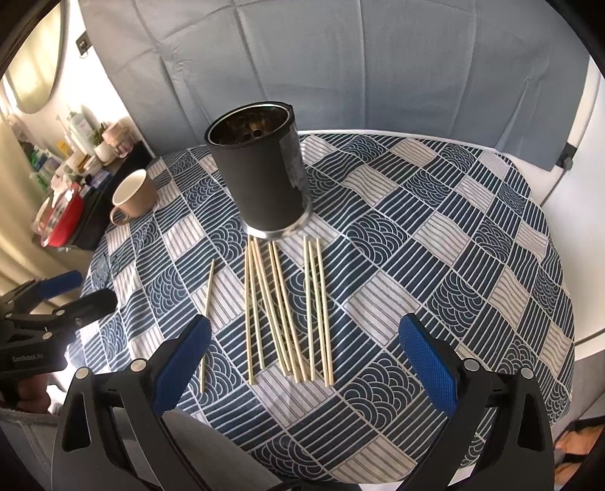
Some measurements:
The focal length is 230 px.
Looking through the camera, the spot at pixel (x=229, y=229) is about 14.0 inches away.
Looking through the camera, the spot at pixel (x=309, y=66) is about 12.7 inches away.
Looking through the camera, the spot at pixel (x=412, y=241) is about 11.9 inches away.
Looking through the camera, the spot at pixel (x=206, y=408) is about 8.8 inches away.
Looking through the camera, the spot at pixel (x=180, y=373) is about 3.0 inches away.
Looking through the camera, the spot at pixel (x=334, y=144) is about 17.0 inches away.
